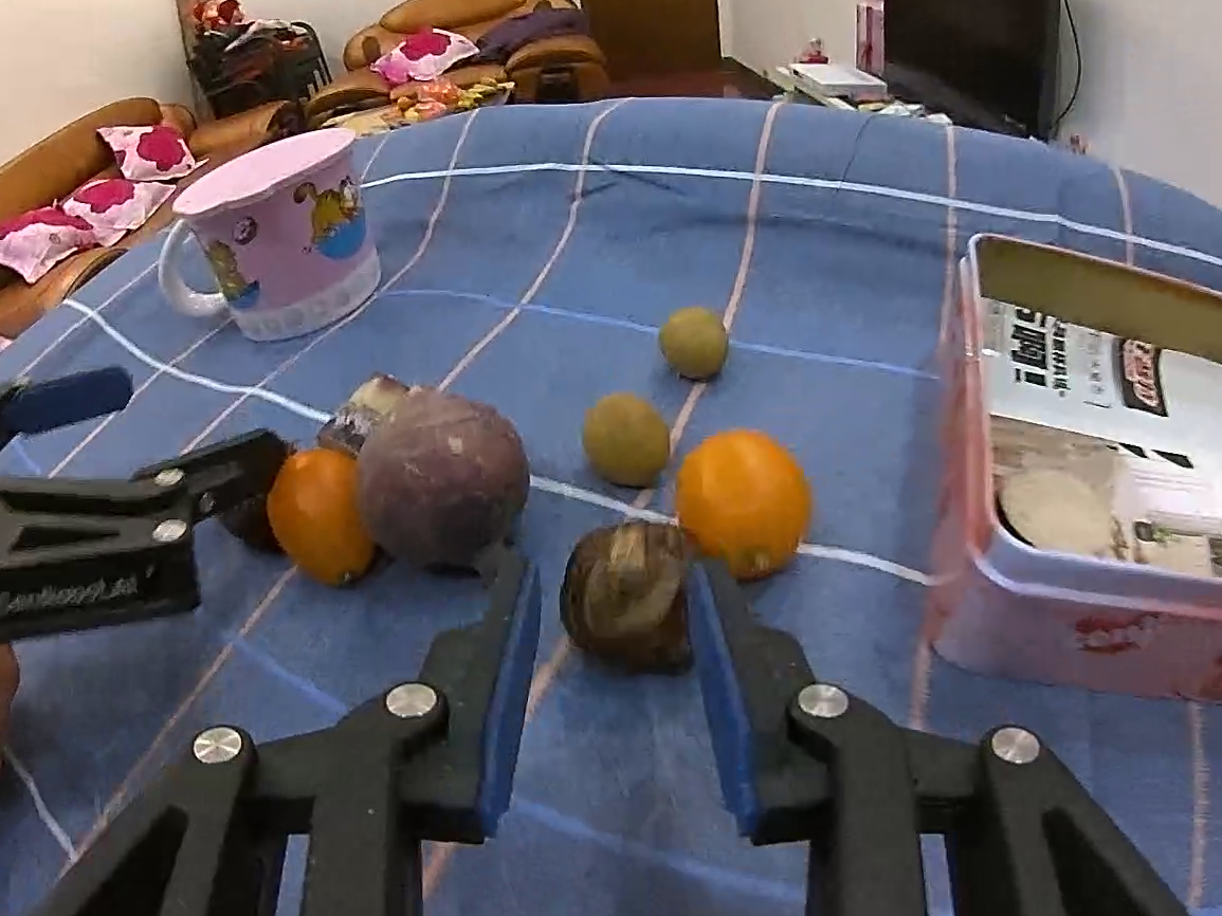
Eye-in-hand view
Since the dark brown fruit seen at [444, 471] won't move, the orange seen at [745, 499] must go to the left in the image to meet it.
The dark brown fruit seen at [444, 471] reaches the pink tin seen at [1015, 608] after moving, by the camera's directions, 13cm to the right, 3cm down and 3cm back.
